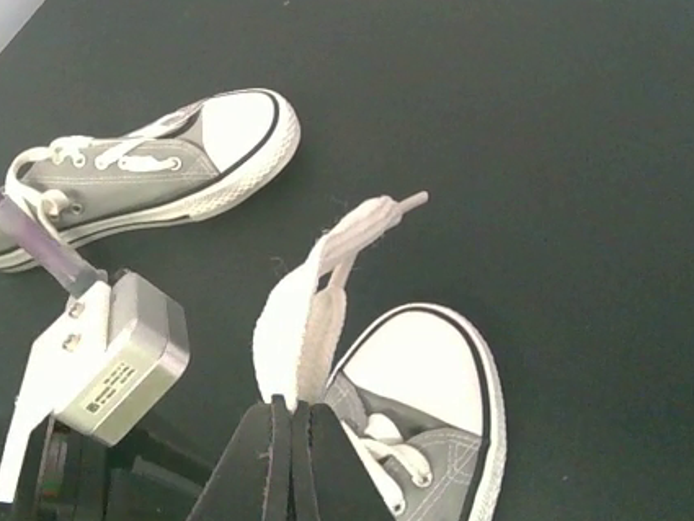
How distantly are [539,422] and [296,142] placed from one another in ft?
0.71

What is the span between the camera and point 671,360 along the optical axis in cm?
32.4

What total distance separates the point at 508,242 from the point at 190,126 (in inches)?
8.25

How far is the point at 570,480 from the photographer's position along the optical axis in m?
0.31

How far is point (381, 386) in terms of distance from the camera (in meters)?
0.30

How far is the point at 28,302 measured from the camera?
429 millimetres

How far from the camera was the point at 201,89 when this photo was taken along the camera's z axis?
488mm

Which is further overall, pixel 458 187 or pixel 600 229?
pixel 458 187

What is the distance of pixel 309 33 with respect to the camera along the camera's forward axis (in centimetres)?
48.7

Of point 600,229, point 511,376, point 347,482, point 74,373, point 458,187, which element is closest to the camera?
point 347,482

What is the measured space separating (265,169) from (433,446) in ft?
0.65

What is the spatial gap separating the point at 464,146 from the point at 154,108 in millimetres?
246

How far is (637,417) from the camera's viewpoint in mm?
316

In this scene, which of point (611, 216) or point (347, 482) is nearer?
point (347, 482)

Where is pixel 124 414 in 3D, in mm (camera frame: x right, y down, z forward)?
(-70, 48, 198)

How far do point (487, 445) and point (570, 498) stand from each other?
47 millimetres

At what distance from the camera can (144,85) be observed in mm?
507

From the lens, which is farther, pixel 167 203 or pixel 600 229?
pixel 167 203

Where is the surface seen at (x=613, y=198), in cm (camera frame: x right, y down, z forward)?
(14.6, -3.5, 36.9)

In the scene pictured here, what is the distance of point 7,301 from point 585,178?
0.39 metres

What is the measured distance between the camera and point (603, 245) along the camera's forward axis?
1.173 feet

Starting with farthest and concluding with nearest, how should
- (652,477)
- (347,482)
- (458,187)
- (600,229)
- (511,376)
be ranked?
(458,187), (600,229), (511,376), (652,477), (347,482)

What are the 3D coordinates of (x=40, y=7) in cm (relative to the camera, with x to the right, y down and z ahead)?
(-31.2, -25.7, 60.2)
